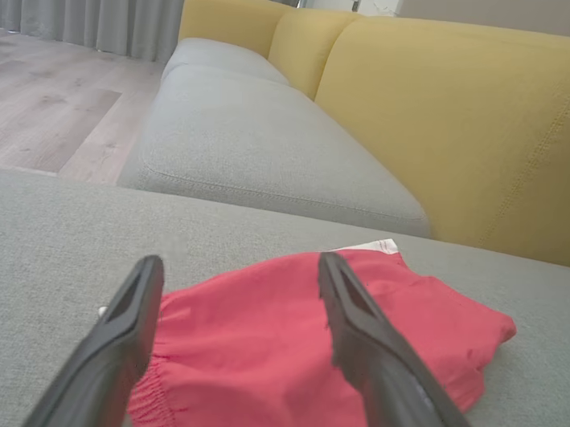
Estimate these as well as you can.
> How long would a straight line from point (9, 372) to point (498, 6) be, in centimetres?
Approximately 147.4 centimetres.
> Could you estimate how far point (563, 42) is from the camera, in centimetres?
69.4 centimetres.
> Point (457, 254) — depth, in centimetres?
Maybe 51.9 centimetres.
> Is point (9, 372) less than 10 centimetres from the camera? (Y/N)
N
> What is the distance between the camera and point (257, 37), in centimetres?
Around 268.3 centimetres.
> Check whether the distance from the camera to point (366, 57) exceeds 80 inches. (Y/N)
N
